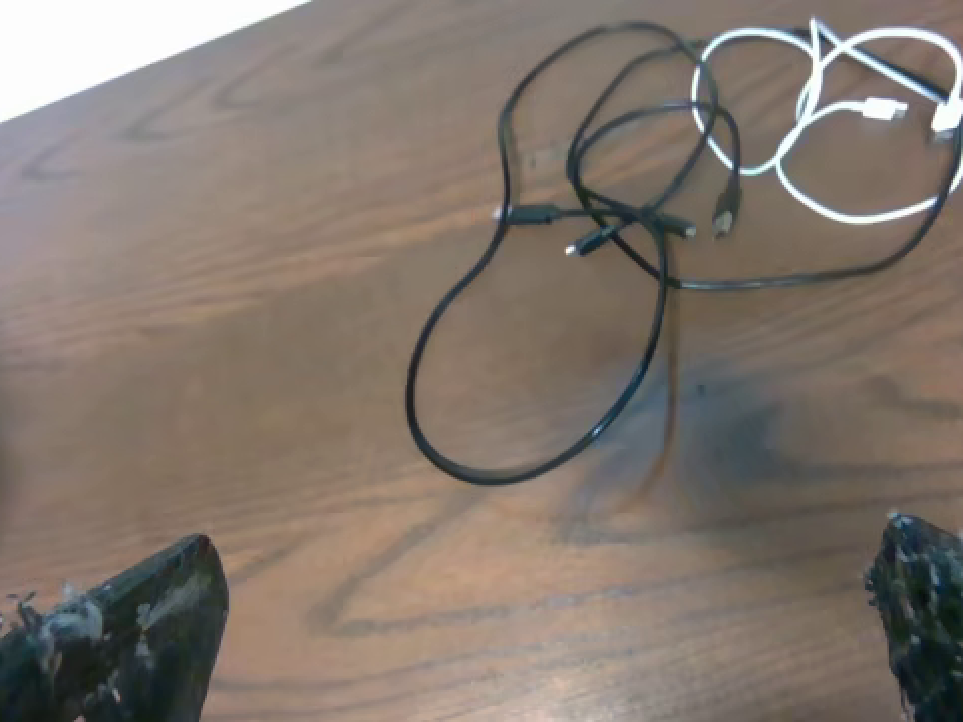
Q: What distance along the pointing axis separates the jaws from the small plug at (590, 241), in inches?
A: 12.8 inches ahead.
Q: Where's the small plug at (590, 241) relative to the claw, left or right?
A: Hmm, right.
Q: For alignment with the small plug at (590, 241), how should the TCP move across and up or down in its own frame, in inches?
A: Move 1.4 inches to the right and 1.2 inches down.
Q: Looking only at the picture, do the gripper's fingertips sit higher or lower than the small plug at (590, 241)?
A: In the picture, the gripper's fingertips appear lower than the small plug at (590, 241).
